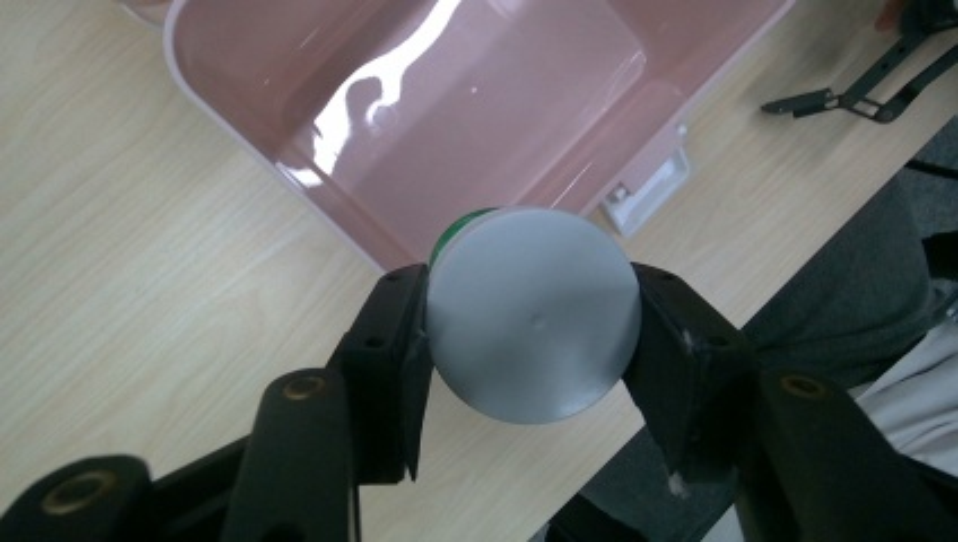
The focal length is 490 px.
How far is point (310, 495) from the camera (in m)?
0.050
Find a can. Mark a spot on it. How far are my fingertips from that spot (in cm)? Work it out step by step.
Where the fingertips would meet: pixel (521, 303), depth ≈ 11.4 cm
Can: pixel (529, 315), depth ≈ 8.9 cm
Forward = object depth - fingertip depth = 8.9 - 11.4 = -2.5 cm
Right of the fingertips ≈ 0.0 cm
Down from the fingertips ≈ 0.0 cm
Straight-line distance = √(forward² + right² + down²) = √((-2.5)² + 0.0² + 0.0²) = 2.5 cm
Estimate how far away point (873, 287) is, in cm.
43.3
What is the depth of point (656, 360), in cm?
8.4
